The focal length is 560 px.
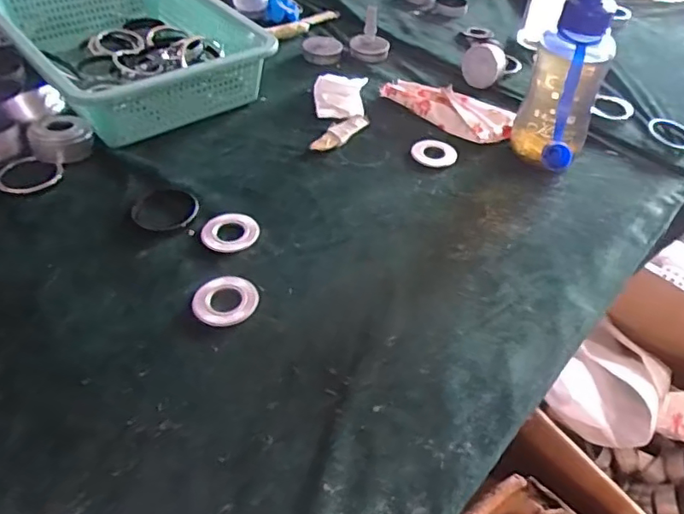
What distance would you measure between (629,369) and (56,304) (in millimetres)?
825

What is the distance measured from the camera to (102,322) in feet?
1.711

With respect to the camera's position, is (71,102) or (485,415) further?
(71,102)

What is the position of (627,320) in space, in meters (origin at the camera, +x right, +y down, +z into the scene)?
(0.542, 0.120, 1.028)

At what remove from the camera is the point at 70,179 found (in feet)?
2.211

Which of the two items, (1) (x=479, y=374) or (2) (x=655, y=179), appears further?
(2) (x=655, y=179)

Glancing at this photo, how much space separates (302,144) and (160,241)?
0.758 ft

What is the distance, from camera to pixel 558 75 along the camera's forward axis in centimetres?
61.1

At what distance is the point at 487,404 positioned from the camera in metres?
0.473

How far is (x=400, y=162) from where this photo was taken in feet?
2.337

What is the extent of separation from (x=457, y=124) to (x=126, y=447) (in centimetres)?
56.0

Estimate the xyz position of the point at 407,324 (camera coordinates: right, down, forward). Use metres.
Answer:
(0.063, 0.064, 0.531)

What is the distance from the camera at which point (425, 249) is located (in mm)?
608

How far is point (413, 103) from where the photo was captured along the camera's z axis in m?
0.791

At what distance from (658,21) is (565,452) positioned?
0.824 meters

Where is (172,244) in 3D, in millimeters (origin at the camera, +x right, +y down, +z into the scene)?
(-175, -14, 593)

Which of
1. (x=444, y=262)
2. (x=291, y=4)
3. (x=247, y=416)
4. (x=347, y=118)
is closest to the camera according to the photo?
(x=247, y=416)

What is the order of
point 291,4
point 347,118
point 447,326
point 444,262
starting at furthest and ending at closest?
point 291,4
point 347,118
point 444,262
point 447,326

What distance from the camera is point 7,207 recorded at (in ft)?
2.044

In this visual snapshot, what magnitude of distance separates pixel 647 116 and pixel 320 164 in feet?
1.612

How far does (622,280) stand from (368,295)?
0.893 feet

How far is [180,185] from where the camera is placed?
0.646 metres

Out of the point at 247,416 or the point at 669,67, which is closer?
the point at 247,416
